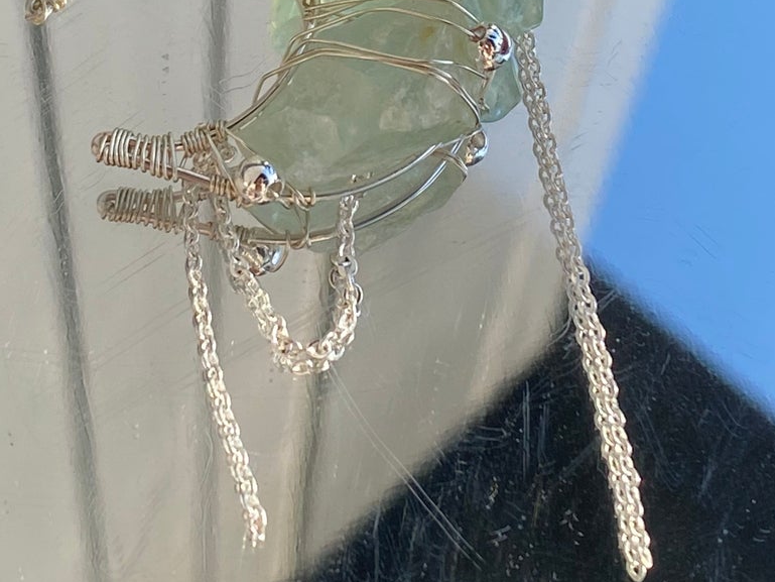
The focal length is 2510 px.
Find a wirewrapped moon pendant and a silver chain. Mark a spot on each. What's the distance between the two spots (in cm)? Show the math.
Wirewrapped moon pendant: at (337, 14), depth: about 20.2 cm
Silver chain: at (586, 323), depth: about 20.3 cm
Offset across the image: about 3.2 cm
Depth offset = 20.3 - 20.2 = 0.1 cm
Total distance = sqrt(offset across the image^2 + depth offset^2) = sqrt(3.2^2 + 0.1^2) = 3.2 cm
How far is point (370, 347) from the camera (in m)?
0.20
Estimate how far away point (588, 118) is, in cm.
21.6
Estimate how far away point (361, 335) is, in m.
0.20
